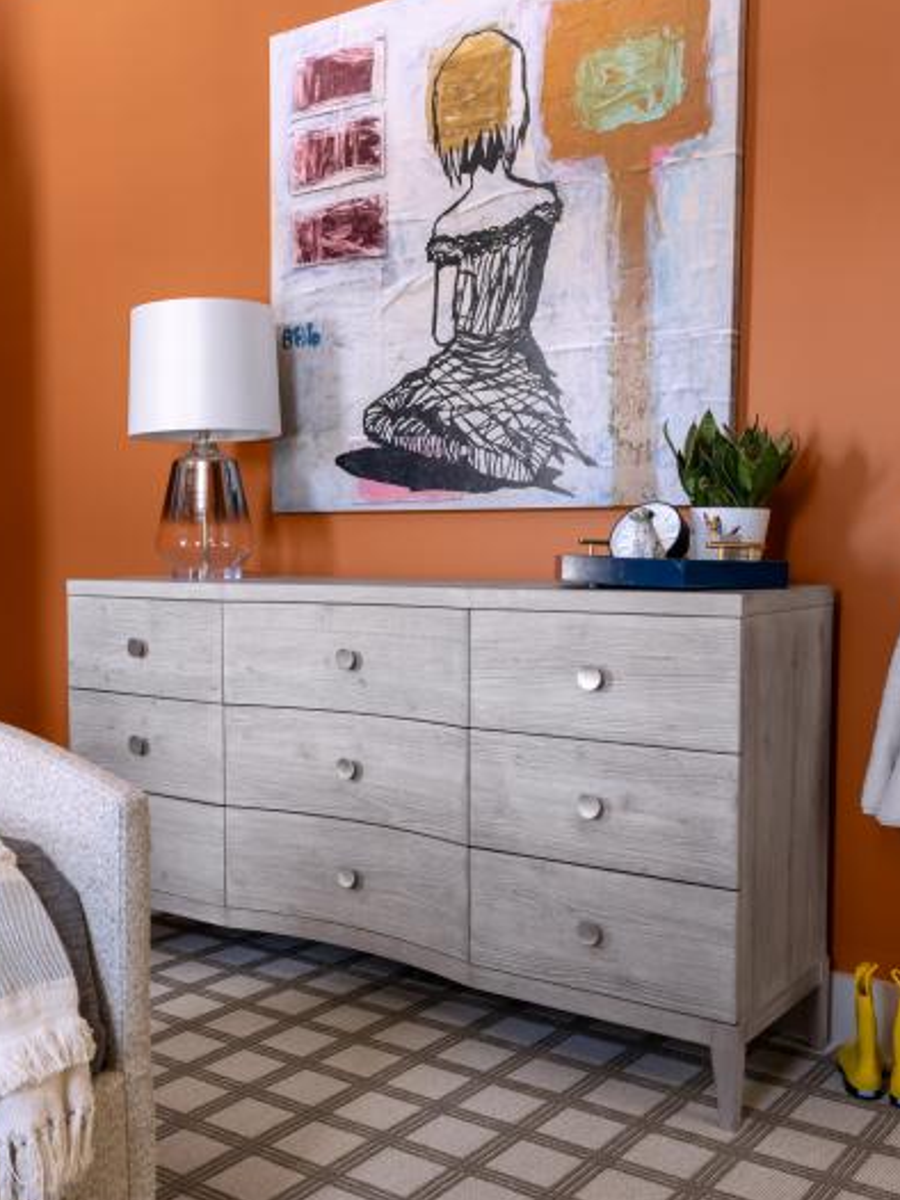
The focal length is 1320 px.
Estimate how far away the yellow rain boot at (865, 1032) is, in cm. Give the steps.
Endpoints: (860, 965), (867, 1100)
Actual span ≈ 24.2 cm
Apparent span = √((867 − 860)² + (1100 − 965)²) = 135 px
Depth = focal length × actual span ÷ apparent span = 1320 × 24.2 ÷ 135 = 236.6 cm
